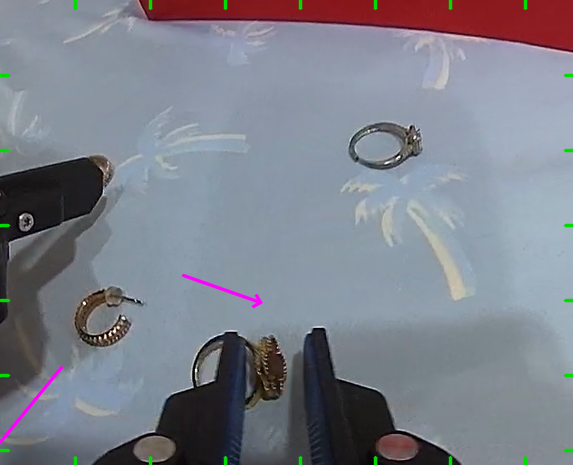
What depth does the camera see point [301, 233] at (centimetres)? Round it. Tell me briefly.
Roughly 16 centimetres.
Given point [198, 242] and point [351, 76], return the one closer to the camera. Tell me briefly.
Point [198, 242], I think.
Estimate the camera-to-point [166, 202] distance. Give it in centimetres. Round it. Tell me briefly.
Point [166, 202] sits about 17 centimetres away.
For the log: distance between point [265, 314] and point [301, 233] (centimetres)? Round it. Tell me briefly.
About 3 centimetres, straight-line.
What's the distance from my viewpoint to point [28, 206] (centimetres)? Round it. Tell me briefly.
Approximately 13 centimetres.
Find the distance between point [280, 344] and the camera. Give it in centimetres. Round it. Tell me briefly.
About 13 centimetres from the camera.
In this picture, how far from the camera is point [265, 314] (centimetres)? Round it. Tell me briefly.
Somewhere near 14 centimetres.
